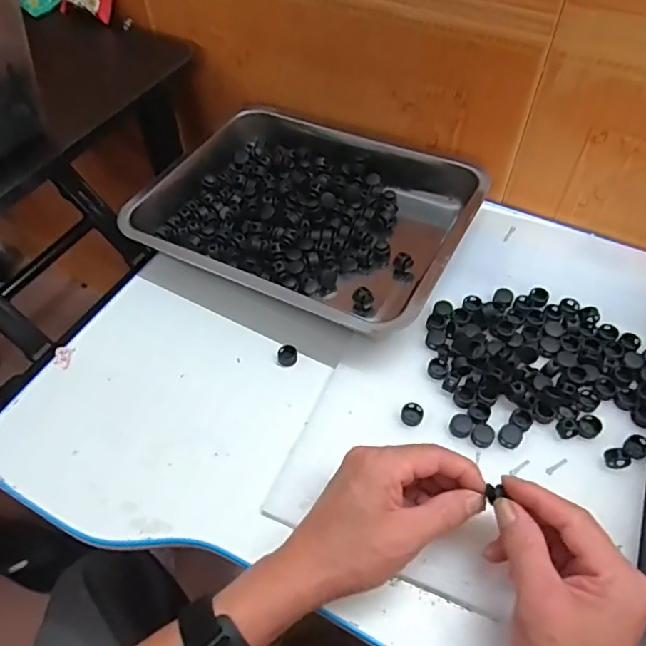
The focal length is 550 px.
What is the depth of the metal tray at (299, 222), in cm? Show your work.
Edge pixels: (132, 198), (420, 312)
Real span ≈ 31.5 cm
Apparent span = √((420 - 132)² + (312 - 198)²) = 310 px
Depth = focal length · real span / apparent span = 550 · 31.5 / 310 = 55.9 cm
